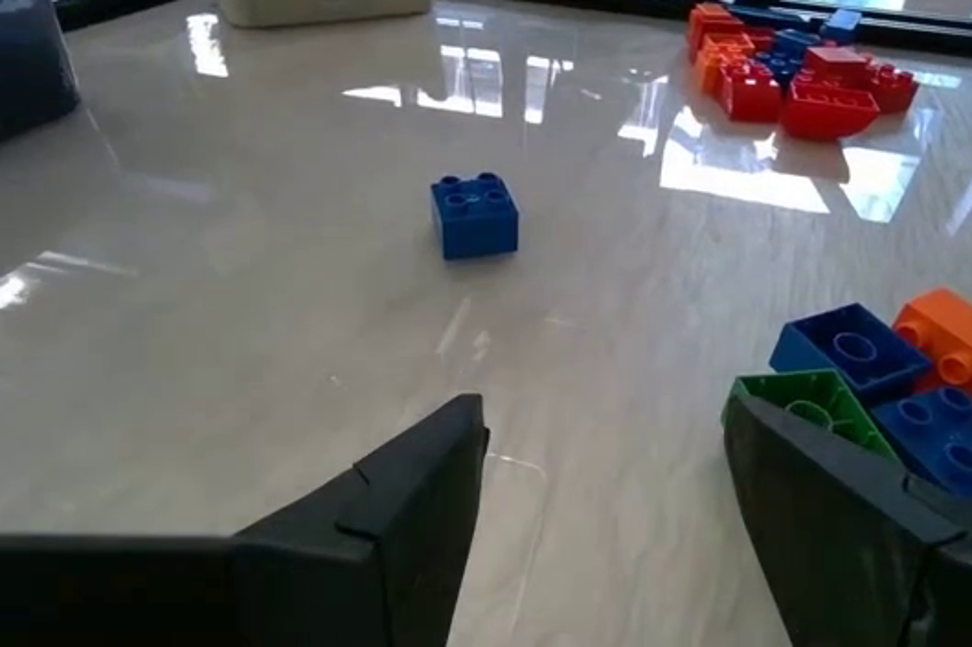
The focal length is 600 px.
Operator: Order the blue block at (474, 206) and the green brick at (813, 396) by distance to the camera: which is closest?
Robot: the green brick
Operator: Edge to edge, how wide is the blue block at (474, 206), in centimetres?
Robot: 3.4 cm
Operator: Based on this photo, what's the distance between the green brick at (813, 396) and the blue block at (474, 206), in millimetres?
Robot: 144 mm
